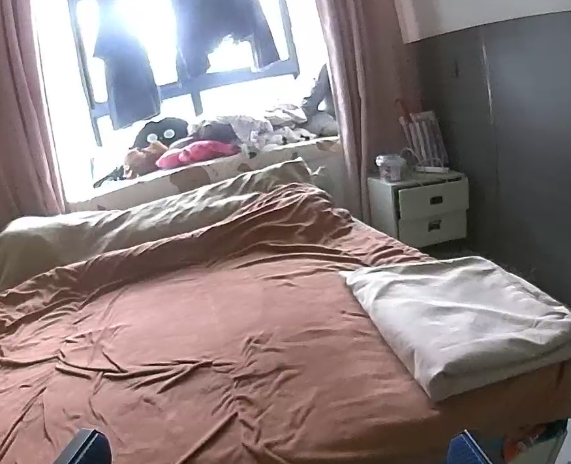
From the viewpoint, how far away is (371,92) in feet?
6.92

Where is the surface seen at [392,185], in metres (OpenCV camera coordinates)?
(0.512, -0.235, 1.956)

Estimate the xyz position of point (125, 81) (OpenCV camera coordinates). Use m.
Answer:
(-0.917, -0.925, 2.205)

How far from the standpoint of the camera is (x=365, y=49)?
204.9cm

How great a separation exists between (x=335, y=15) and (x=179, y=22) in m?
0.92

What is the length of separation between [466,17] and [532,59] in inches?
18.33

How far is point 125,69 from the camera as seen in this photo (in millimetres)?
2195

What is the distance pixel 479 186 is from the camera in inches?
76.55

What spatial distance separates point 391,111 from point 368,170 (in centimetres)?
36.3

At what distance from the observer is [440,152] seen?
6.941 feet

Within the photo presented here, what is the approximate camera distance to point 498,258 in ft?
6.19

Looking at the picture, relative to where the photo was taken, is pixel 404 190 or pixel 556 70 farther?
pixel 404 190

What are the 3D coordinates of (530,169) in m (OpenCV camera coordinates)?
(1.059, -0.323, 1.577)

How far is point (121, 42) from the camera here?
7.037 feet

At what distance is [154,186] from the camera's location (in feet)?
6.88

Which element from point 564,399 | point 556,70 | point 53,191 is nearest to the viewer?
point 564,399

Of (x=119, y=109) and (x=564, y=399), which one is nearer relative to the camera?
(x=564, y=399)

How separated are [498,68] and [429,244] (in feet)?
3.15

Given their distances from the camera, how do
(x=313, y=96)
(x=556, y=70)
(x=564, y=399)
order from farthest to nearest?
(x=313, y=96) → (x=556, y=70) → (x=564, y=399)

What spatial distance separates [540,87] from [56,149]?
7.246 ft

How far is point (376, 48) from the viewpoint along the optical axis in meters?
2.09

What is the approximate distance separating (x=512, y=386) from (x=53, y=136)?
208.0 cm

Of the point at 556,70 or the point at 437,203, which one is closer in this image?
the point at 556,70
